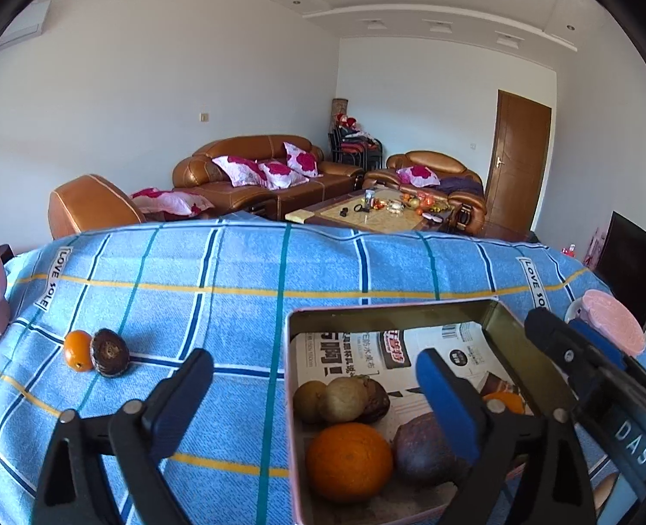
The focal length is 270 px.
Is point (232, 367) more in the foreground than point (213, 125)? (Y/N) Y
At what distance from the camera does point (486, 100) appear, in cm? about 279 cm
From the camera's point of view, which is nearer: point (375, 64) or point (321, 489)? point (321, 489)
Now find how far point (375, 64) is from point (321, 489). (in cm) about 469 cm
